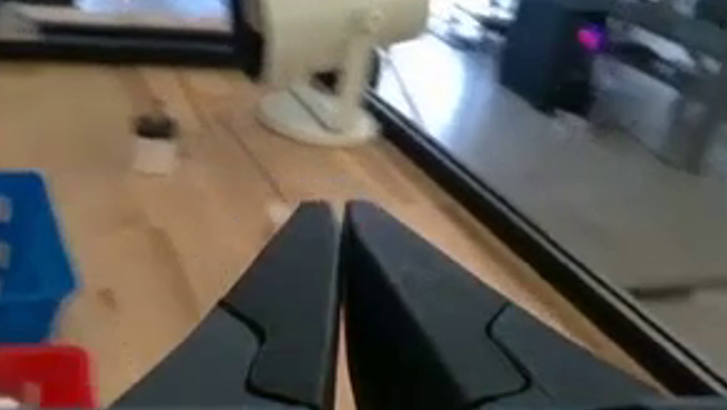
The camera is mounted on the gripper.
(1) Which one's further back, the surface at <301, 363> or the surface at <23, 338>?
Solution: surface at <23, 338>
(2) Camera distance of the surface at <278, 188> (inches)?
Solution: 23.0
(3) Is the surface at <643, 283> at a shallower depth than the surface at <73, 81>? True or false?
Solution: false
